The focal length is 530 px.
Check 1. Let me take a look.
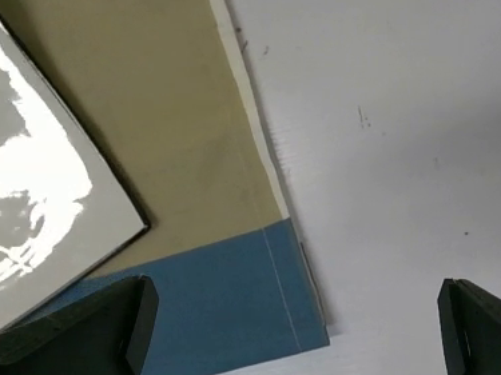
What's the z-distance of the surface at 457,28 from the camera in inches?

12.1

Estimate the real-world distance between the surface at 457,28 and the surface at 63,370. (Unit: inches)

11.3

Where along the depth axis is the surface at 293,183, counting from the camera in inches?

13.3

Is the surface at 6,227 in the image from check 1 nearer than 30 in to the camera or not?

yes

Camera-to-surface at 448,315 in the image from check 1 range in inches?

5.4

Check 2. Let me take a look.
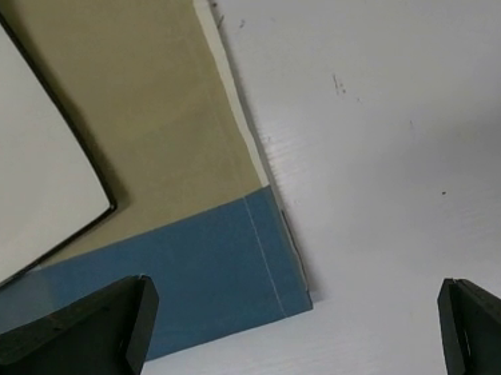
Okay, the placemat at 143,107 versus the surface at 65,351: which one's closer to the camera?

surface at 65,351

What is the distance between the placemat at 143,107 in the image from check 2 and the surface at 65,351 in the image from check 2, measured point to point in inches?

10.8

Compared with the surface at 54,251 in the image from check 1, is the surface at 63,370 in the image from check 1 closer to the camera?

yes

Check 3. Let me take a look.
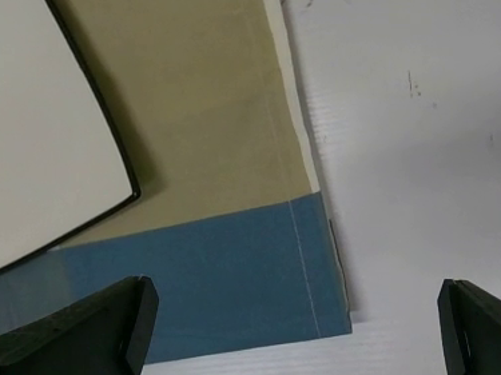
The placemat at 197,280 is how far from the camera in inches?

13.3

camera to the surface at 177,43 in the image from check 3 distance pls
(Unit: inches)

12.5

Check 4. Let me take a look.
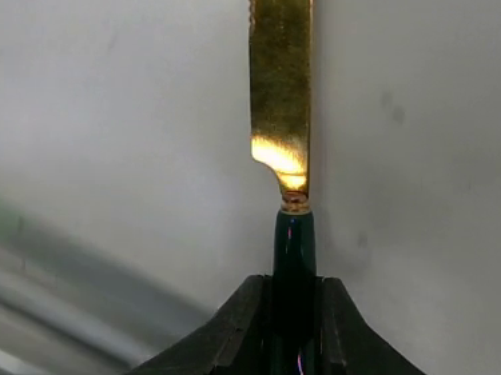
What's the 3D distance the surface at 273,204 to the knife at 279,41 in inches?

1.8

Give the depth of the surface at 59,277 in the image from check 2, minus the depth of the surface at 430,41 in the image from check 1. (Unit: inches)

3.2

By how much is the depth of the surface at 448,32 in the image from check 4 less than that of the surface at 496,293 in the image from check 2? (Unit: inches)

7.5

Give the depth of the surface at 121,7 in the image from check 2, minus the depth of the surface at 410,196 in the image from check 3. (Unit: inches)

2.7

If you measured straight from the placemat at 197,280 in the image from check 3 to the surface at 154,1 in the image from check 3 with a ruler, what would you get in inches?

6.6

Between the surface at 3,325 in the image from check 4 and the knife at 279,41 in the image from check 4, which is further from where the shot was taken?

surface at 3,325 in the image from check 4

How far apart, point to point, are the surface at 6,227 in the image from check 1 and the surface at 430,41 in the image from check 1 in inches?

11.9

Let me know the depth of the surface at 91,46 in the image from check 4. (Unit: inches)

5.8

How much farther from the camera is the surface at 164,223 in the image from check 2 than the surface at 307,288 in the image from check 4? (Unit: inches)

9.0

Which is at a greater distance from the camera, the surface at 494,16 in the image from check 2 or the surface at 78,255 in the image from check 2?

surface at 78,255 in the image from check 2

